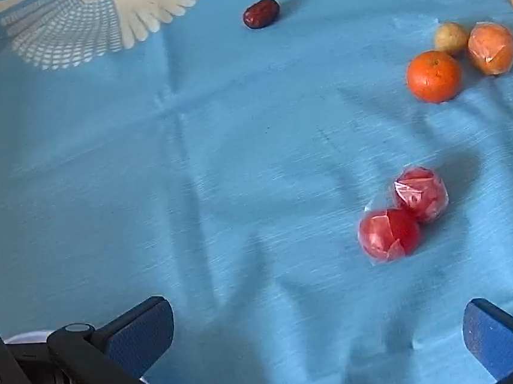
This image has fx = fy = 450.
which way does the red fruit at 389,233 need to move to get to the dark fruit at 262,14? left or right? left
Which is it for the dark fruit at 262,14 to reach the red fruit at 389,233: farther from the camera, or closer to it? closer
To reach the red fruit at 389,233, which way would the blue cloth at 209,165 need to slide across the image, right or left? right
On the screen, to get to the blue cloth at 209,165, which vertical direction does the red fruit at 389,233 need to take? up
